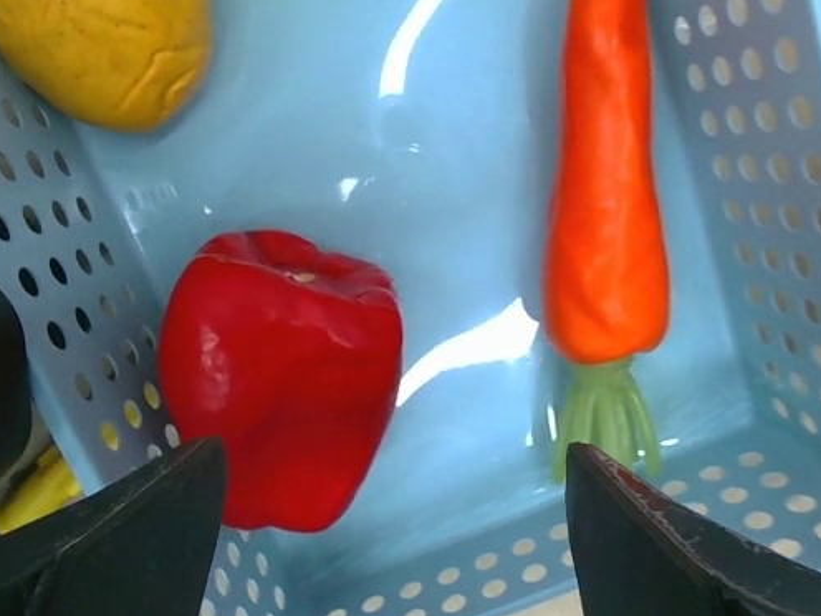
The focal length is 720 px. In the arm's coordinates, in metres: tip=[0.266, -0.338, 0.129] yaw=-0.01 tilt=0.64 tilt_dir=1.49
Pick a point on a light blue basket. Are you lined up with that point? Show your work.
Light blue basket: at (364, 136)
Spot straight below the gripper: (392, 380)
Offset right in the picture ≈ -0.009 m
Offset up in the picture ≈ 0.071 m
Picture right, in the arm's axes = (cos(yaw), sin(yaw)) = (cos(-0.01), sin(-0.01)) = (1.000, -0.010)
Picture up, in the arm's axes = (-sin(yaw), cos(yaw)) = (0.010, 1.000)
Move = offset right × picture right + offset up × picture up = -0.009 × (1.000, -0.010) + 0.071 × (0.010, 1.000) = (-0.008, 0.071) m
Target = tip + move = (0.266, -0.338) + (-0.008, 0.071) = (0.258, -0.267) m
Length of the move = √((-0.008)² + 0.071²) = 0.071 m
Lined up (within 0.02 m)? 0.071 ≥ 0.02, so no
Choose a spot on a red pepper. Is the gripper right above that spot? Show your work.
Red pepper: at (282, 327)
Spot straight below the gripper: (392, 380)
Offset right in the picture ≈ -0.029 m
Offset up in the picture ≈ 0.018 m
Picture right, in the arm's axes = (cos(yaw), sin(yaw)) = (cos(-0.01), sin(-0.01)) = (1.000, -0.010)
Picture up, in the arm's axes = (-sin(yaw), cos(yaw)) = (0.010, 1.000)
Move = offset right × picture right + offset up × picture up = -0.029 × (1.000, -0.010) + 0.018 × (0.010, 1.000) = (-0.029, 0.018) m
Target = tip + move = (0.266, -0.338) + (-0.029, 0.018) = (0.237, -0.320) m
Length of the move = √((-0.029)² + 0.018²) = 0.034 m
Lined up (within 0.02 m)? 0.034 ≥ 0.02, so no
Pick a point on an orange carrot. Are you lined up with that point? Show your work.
Orange carrot: at (608, 265)
Spot straight below the gripper: (392, 380)
Offset right in the picture ≈ 0.066 m
Offset up in the picture ≈ 0.032 m
Picture right, in the arm's axes = (cos(yaw), sin(yaw)) = (cos(-0.01), sin(-0.01)) = (1.000, -0.010)
Picture up, in the arm's axes = (-sin(yaw), cos(yaw)) = (0.010, 1.000)
Move = offset right × picture right + offset up × picture up = 0.066 × (1.000, -0.010) + 0.032 × (0.010, 1.000) = (0.066, 0.031) m
Target = tip + move = (0.266, -0.338) + (0.066, 0.031) = (0.332, -0.307) m
Length of the move = √(0.066² + 0.031²) = 0.073 m
Lined up (within 0.02 m)? 0.073 ≥ 0.02, so no
